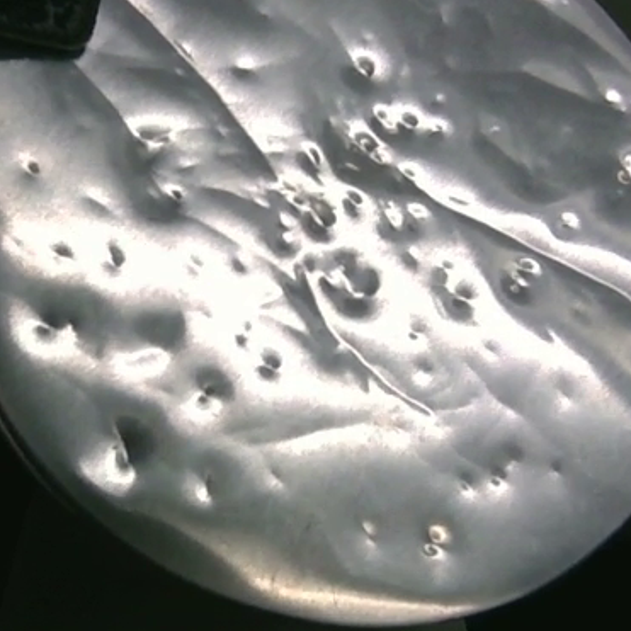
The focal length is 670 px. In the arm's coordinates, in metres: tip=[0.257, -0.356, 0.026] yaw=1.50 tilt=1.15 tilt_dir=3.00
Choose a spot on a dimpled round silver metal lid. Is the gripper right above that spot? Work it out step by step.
Dimpled round silver metal lid: pixel (334, 266)
Spot straight below the gripper: (227, 413)
Offset right in the picture ≈ -0.002 m
Offset up in the picture ≈ 0.002 m
Picture right, in the arm's axes = (cos(yaw), sin(yaw)) = (cos(1.50), sin(1.50)) = (0.071, 0.997)
Picture up, in the arm's axes = (-sin(yaw), cos(yaw)) = (-0.997, 0.071)
Move = offset right × picture right + offset up × picture up = -0.002 × (0.071, 0.997) + 0.002 × (-0.997, 0.071) = (-0.002, -0.002) m
New position = tip + move = (0.257, -0.356) + (-0.002, -0.002) = (0.255, -0.358) m
Distance to move = √((-0.002)² + (-0.002)²) = 0.003 m
Lined up (within 0.02 m)? 0.003 < 0.02, so yes
